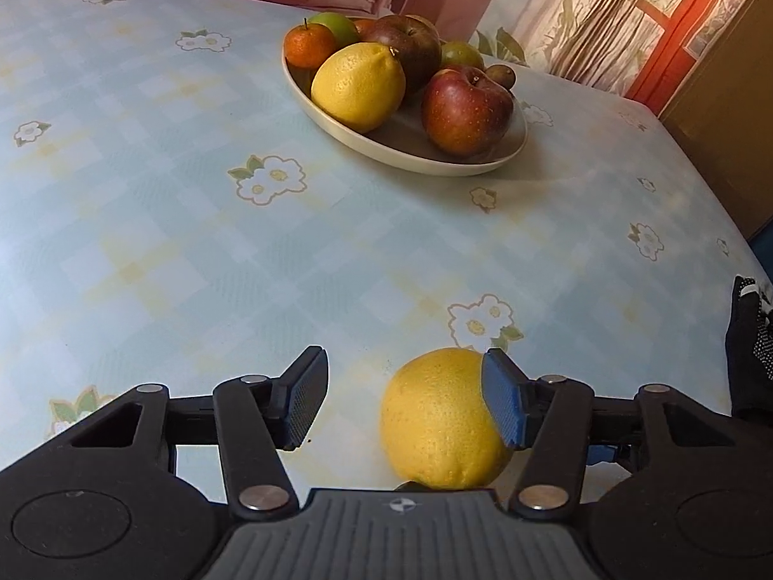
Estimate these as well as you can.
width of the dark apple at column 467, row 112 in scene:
6 centimetres
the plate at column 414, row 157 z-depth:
28 centimetres
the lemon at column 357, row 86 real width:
5 centimetres
